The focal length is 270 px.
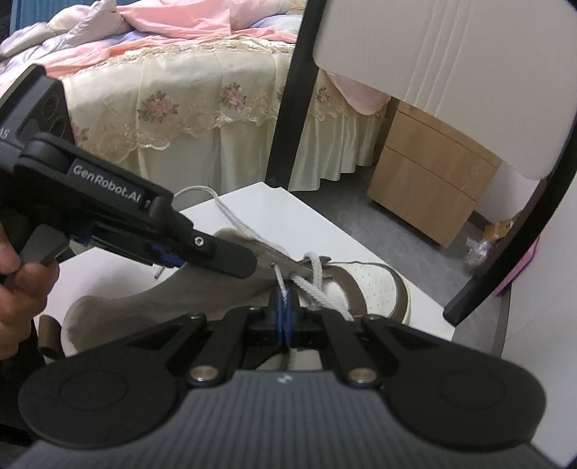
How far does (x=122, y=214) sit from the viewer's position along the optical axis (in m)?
0.103

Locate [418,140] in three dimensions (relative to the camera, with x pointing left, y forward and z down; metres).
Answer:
(-0.463, 0.799, -0.315)

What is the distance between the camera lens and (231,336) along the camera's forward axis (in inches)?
2.90

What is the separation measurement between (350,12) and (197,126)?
0.325m

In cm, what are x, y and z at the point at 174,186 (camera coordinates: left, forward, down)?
(20.2, 47.0, -8.5)

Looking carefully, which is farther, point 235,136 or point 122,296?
point 235,136

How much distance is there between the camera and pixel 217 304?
15.8 cm

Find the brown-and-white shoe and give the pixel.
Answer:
(364, 289)

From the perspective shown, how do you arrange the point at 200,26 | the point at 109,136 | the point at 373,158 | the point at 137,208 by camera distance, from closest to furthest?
1. the point at 137,208
2. the point at 109,136
3. the point at 200,26
4. the point at 373,158

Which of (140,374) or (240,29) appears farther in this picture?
(240,29)

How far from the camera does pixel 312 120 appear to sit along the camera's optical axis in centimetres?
68.6

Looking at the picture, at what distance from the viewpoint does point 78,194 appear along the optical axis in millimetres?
89

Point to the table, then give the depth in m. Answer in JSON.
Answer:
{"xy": [325, 231], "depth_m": 0.346}

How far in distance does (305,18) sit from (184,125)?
0.275 metres

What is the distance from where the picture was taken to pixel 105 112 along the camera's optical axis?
12.05 inches

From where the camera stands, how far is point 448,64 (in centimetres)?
18.2

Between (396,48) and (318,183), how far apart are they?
613 millimetres

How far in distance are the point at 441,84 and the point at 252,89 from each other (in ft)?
1.300

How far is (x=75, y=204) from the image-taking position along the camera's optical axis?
10.1cm
